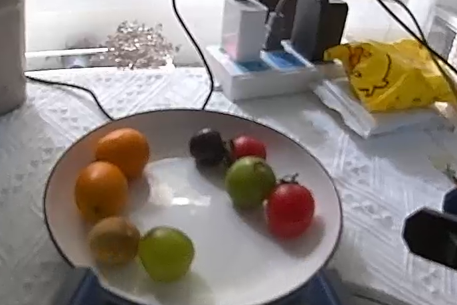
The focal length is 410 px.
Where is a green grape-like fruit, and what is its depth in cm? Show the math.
Location: (166, 254)
Endpoints: (138, 246), (192, 264)
Size in pixels = √((192 - 138)² + (264 - 246)²) = 57 px
Real size ≈ 2.9 cm
Depth = focal length · real size / size in pixels = 410 · 2.9 / 57 = 20.9 cm
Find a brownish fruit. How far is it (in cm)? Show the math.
Location: (113, 240)
Endpoints: (88, 245), (140, 239)
Size in pixels = √((140 - 88)² + (245 - 239)²) = 52 px
Real size ≈ 2.8 cm
Depth = focal length · real size / size in pixels = 410 · 2.8 / 52 = 22.1 cm
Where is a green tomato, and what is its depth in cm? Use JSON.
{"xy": [251, 180], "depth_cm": 25.0}
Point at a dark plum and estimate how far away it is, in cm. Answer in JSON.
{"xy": [208, 145], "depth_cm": 28.3}
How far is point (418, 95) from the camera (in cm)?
34.3
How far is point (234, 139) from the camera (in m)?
0.283
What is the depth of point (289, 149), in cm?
28.6
